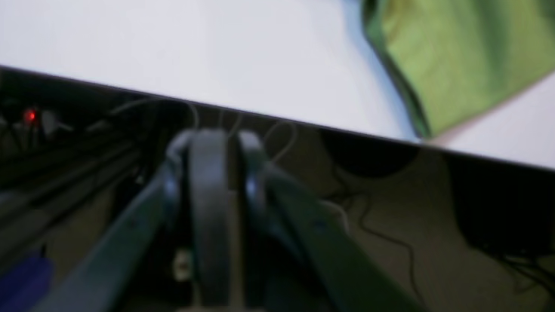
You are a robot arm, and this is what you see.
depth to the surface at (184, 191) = 9.3cm
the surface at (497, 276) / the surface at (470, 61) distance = 103.8cm
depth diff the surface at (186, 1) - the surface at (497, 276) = -89.0cm
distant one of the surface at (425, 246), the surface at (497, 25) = the surface at (425, 246)
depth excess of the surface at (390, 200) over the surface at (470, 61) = 81.0cm
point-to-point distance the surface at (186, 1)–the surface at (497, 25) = 9.7cm
